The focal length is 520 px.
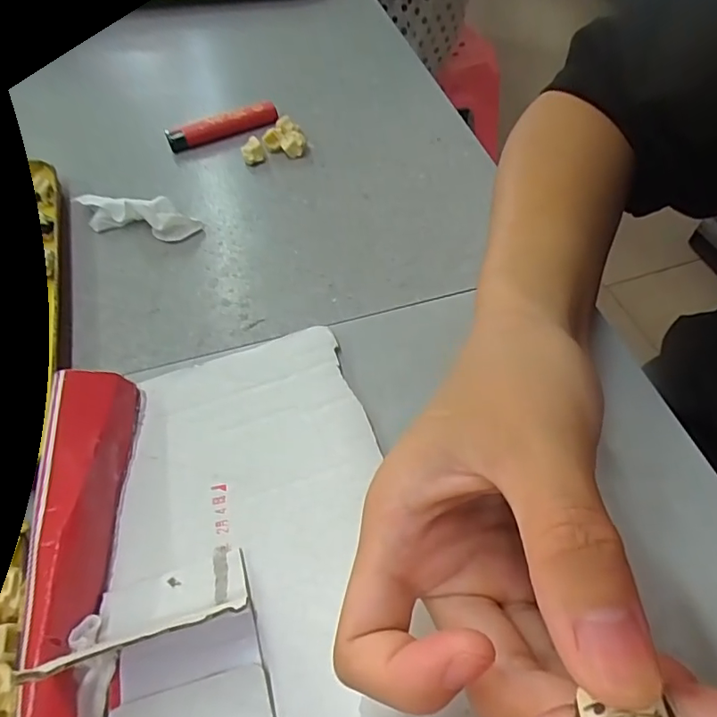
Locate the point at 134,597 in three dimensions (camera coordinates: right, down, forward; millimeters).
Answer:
(-82, 88, 191)

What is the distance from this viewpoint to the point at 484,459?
0.131 meters

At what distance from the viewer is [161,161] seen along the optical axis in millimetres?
358

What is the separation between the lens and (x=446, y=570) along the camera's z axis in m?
0.140

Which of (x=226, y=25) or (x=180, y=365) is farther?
(x=226, y=25)

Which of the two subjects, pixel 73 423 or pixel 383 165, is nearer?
pixel 73 423

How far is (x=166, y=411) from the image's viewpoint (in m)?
0.239

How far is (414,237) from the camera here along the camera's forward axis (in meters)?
0.303

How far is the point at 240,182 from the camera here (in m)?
0.339

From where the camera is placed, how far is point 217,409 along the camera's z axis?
24.0 centimetres

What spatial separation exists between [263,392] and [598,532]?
0.558 feet

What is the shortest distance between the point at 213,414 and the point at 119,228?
0.154 m

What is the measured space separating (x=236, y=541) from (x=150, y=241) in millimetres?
193

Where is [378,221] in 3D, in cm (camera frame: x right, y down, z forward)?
(1.2, -8.2, 31.2)

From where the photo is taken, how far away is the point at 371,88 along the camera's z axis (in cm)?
38.6

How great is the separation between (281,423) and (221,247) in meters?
0.129

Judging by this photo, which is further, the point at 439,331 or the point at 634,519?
the point at 439,331

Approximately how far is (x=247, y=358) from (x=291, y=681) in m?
0.139

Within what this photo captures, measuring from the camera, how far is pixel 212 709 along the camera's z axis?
6.69 inches

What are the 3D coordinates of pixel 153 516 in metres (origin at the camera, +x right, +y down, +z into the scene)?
(-0.083, 0.065, 0.211)

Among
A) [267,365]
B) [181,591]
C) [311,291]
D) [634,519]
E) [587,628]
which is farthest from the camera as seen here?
[311,291]

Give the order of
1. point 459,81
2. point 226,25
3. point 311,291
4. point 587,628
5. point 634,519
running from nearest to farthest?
1. point 587,628
2. point 634,519
3. point 311,291
4. point 226,25
5. point 459,81

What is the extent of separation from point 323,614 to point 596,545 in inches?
4.71
